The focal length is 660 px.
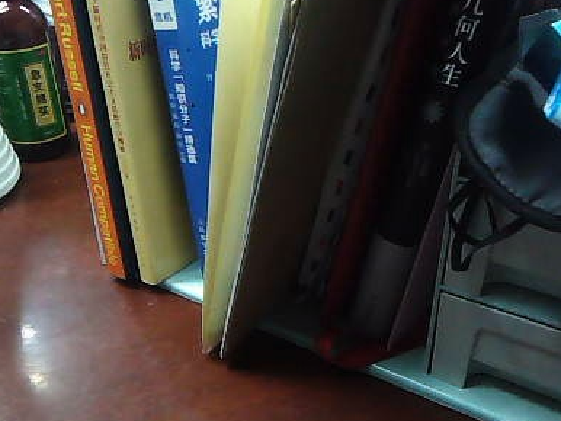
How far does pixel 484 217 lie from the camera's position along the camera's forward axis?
0.982ft

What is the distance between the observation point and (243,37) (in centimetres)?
27.4

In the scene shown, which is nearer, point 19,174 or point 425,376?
point 425,376

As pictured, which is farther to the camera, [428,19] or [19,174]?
[19,174]

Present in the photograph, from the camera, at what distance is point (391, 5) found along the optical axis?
305 millimetres

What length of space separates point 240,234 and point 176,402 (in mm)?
108

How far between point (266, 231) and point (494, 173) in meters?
0.12

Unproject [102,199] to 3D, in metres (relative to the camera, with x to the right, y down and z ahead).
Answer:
(-0.114, -0.007, 0.421)

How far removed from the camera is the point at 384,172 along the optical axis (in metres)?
0.33

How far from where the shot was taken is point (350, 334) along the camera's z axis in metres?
0.38

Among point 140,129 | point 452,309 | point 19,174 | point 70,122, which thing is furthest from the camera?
point 70,122

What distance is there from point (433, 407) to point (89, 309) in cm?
22.5

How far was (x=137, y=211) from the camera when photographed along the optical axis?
1.365 feet

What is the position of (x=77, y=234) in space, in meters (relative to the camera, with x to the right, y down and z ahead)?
(-0.158, 0.019, 0.511)

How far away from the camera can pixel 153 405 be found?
355 mm

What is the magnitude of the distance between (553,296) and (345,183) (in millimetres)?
115

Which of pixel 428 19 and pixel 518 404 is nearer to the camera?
pixel 428 19

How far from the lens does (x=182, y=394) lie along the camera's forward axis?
1.190 ft

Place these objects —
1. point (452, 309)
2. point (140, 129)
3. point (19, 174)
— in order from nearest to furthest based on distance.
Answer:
1. point (452, 309)
2. point (140, 129)
3. point (19, 174)

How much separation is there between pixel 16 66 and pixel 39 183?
0.336 ft

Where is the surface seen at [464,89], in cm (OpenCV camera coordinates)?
(7.8, -5.2, 29.1)

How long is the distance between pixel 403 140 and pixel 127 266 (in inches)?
8.42

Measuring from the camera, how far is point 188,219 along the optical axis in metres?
0.45
